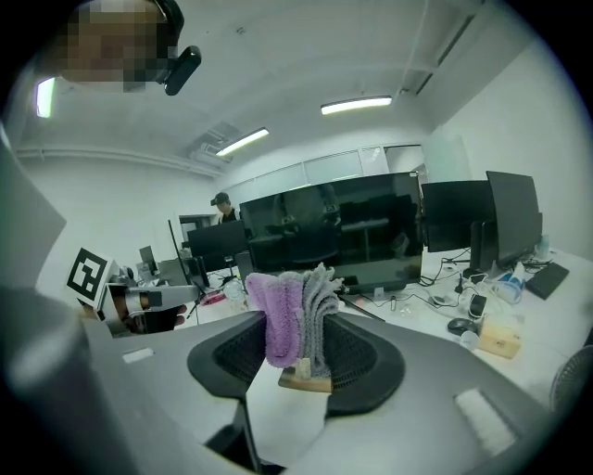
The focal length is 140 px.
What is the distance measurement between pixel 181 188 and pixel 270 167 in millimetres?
2149

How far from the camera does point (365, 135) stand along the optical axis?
2447 millimetres

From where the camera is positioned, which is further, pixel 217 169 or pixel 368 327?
pixel 217 169

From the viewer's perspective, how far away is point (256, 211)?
489 millimetres

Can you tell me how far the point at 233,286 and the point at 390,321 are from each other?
559mm

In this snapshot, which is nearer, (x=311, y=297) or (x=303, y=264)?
(x=311, y=297)

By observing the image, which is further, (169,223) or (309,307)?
(169,223)

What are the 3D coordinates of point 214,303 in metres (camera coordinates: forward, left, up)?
(0.669, 0.459, -0.354)

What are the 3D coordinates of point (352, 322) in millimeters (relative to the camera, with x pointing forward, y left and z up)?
(78, -35, -53)

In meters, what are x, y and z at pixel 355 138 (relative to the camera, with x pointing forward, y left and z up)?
(2.516, -1.252, 2.186)

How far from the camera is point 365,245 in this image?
1.391ft

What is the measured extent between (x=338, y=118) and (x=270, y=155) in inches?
71.26

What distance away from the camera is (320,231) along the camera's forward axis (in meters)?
0.449

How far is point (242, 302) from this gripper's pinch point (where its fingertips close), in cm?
46.7

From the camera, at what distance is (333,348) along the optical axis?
0.085 m

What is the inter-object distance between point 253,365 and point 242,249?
1130mm

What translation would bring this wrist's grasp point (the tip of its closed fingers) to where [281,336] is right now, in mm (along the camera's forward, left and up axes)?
(-17, 5, -17)

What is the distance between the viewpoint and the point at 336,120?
251.4cm

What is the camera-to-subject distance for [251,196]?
3.310 m

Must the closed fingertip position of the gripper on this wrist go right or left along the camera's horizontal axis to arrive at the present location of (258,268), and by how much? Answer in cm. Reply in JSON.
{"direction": "left", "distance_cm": 14.8}

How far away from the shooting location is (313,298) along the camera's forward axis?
9.6cm

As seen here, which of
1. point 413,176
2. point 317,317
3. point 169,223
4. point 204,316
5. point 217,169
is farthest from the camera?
point 217,169

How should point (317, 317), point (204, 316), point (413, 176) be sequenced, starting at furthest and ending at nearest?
point (204, 316) → point (413, 176) → point (317, 317)

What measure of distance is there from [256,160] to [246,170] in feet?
1.151

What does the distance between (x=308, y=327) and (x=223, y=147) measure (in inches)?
132.75

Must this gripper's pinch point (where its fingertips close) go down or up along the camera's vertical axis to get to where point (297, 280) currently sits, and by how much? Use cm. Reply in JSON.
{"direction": "up", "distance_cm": 2.4}

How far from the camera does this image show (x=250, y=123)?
99.54 inches
